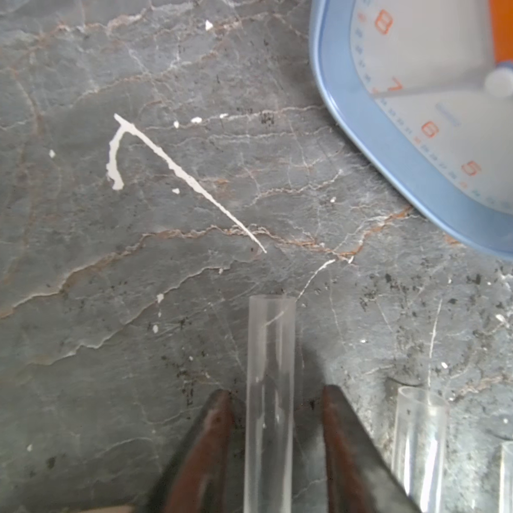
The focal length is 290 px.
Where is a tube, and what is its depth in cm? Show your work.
Pixel: (271, 343)
Endpoints: (246, 403), (292, 405)
Apparent span = sqrt((292 - 246)^2 + (405 - 403)^2) = 46 px
True span: about 1.6 cm
Depth = focal length * true span / apparent span = 290 * 1.6 / 46 = 10.1 cm
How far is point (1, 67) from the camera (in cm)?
10.1
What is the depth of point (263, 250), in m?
0.103
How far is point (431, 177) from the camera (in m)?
0.093
